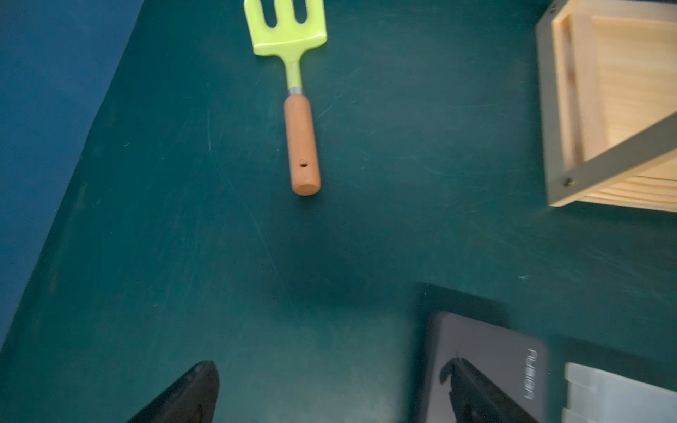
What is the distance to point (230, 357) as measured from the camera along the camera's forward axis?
0.180m

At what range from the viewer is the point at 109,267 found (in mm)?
199

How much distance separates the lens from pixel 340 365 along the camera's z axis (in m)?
0.176

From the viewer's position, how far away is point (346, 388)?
17.3 centimetres

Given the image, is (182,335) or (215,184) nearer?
(182,335)

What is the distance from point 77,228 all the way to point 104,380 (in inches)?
4.81

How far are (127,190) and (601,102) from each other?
40.3 centimetres

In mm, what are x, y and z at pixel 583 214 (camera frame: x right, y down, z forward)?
(204, -9, 194)

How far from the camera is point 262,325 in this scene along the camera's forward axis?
0.184 m

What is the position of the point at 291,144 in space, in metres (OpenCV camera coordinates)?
(-0.035, -0.060, 0.191)

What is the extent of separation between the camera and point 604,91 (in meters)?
0.188

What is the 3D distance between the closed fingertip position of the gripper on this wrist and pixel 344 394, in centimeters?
10.0

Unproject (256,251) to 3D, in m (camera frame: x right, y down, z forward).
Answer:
(-0.065, 0.021, 0.197)

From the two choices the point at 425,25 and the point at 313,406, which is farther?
the point at 425,25

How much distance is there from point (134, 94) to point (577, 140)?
0.403m

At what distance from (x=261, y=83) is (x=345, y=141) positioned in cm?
10.4

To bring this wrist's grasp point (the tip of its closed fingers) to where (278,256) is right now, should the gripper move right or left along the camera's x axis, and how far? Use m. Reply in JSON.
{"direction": "left", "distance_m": 0.047}

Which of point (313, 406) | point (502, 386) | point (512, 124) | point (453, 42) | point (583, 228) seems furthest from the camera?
point (453, 42)

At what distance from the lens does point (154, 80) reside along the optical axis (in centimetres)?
24.1

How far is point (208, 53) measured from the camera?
0.806ft

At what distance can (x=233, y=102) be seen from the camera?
9.09 inches

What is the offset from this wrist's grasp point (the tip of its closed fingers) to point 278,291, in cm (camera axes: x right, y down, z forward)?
(-4.5, -0.1, 9.4)

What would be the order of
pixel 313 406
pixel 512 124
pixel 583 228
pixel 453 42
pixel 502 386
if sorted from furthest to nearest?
pixel 453 42, pixel 512 124, pixel 583 228, pixel 313 406, pixel 502 386

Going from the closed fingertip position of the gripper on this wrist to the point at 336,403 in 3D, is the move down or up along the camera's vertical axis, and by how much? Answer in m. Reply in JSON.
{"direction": "down", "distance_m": 0.070}

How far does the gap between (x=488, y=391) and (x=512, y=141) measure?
0.213 metres

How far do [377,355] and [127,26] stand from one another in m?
0.397

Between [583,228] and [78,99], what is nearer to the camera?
[583,228]
